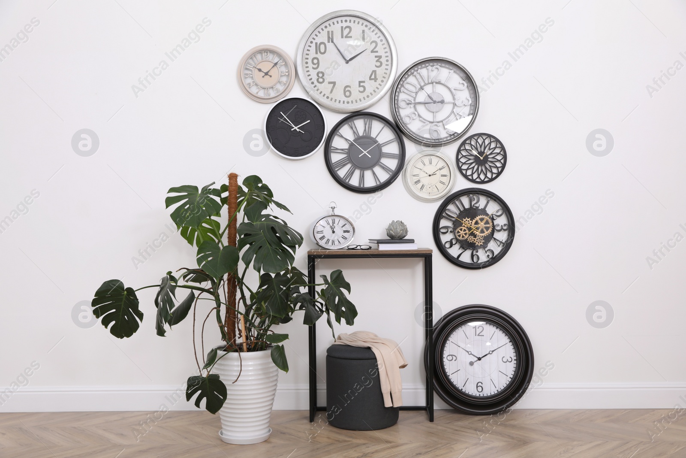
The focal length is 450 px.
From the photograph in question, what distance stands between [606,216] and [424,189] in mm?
1174

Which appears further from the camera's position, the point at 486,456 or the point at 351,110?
the point at 351,110

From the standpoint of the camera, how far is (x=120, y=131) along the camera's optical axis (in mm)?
2857

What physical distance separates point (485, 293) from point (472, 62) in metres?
1.48

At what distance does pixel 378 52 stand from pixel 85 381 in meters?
2.76

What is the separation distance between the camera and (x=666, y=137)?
286 cm

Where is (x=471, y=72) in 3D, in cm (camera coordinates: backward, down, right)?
(-288, -100, 83)

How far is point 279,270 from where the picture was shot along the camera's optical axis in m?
2.07

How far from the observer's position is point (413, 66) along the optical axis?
2.84 m

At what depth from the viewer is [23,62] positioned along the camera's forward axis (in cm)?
286

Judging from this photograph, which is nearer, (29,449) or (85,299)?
(29,449)

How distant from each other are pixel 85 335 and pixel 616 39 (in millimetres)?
3855

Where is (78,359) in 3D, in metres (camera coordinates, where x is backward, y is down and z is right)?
(-2.81, 0.81, -1.66)

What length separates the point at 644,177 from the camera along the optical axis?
9.39ft

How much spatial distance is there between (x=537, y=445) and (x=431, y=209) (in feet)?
4.63

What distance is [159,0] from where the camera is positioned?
2865 millimetres

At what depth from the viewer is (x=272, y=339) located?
86.7 inches

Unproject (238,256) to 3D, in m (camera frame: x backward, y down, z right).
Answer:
(-2.14, 0.13, -0.50)

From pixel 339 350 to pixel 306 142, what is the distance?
1.29 metres

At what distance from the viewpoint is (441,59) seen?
284 centimetres
